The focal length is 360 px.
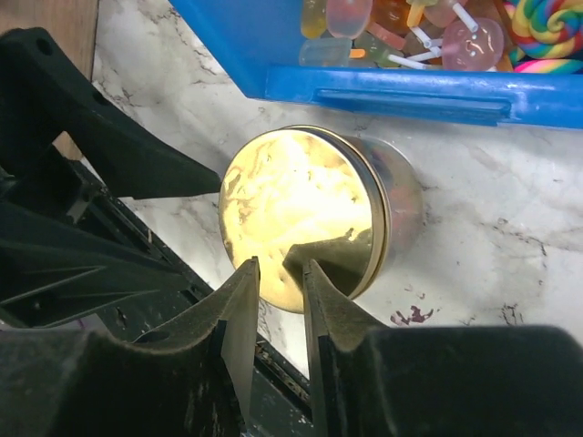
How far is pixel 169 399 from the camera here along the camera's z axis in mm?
55

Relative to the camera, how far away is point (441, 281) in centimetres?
18.7

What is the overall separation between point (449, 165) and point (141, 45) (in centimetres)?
26.9

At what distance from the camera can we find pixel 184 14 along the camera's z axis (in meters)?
0.130

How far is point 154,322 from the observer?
0.354m

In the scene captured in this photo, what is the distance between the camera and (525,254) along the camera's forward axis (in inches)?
6.42

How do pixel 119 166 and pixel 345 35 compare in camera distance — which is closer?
pixel 345 35

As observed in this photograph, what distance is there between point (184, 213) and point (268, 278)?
0.161 metres

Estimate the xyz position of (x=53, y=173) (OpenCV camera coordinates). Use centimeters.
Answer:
(-14.0, -2.8, 20.5)

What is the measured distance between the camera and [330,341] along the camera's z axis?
6.6cm

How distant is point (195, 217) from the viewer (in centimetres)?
29.3

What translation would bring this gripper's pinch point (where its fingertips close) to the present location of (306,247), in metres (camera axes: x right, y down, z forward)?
(0.011, -0.009, 0.001)

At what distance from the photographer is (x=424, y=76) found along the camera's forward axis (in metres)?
0.125

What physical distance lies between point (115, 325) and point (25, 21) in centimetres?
34.9

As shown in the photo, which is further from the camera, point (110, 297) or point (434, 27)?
point (110, 297)

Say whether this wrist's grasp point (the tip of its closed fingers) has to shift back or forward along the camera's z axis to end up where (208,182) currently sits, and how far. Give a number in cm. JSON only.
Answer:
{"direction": "forward", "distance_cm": 6.1}

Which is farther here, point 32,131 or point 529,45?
point 32,131

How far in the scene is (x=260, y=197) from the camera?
0.161m

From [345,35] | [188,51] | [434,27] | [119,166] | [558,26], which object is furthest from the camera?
[188,51]

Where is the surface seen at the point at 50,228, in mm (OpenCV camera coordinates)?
(-100, 3, 145)

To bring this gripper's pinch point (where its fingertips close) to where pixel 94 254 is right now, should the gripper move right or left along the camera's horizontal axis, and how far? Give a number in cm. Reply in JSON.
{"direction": "left", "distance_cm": 7.8}

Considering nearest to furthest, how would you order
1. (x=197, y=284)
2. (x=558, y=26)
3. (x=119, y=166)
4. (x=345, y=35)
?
(x=558, y=26) < (x=345, y=35) < (x=119, y=166) < (x=197, y=284)

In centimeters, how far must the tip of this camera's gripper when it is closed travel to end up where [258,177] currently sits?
4.1

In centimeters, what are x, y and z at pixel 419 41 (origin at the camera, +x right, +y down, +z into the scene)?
(5.2, -7.5, 14.8)

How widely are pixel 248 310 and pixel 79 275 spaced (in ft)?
0.286

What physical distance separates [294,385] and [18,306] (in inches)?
7.24

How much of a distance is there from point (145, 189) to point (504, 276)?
0.670ft
